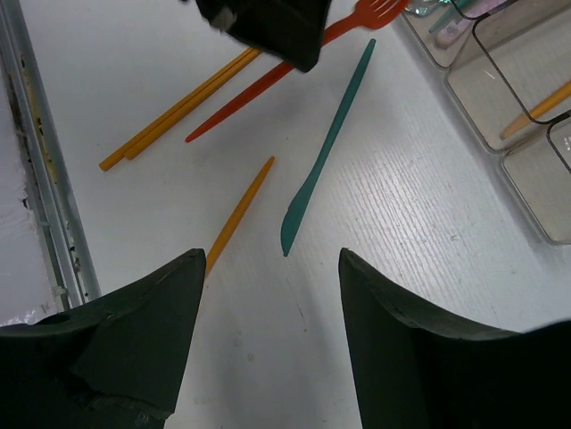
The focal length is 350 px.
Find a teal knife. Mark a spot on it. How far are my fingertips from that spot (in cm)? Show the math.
Where the fingertips would meet: at (270, 258), depth: about 14.9 cm
Teal knife: at (296, 210), depth: about 27.9 cm
Ahead = object depth - fingertip depth = 27.9 - 14.9 = 13.0 cm
Right of the fingertips: about 1.5 cm
Down from the fingertips: about -2.4 cm
Total distance = sqrt(ahead^2 + right^2 + down^2) = sqrt(13.0^2 + 1.5^2 + (-2.4)^2) = 13.3 cm
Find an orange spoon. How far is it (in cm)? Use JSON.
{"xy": [376, 15], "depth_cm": 19.6}
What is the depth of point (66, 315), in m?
0.080
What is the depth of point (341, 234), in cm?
27.2
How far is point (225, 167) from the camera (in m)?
0.293
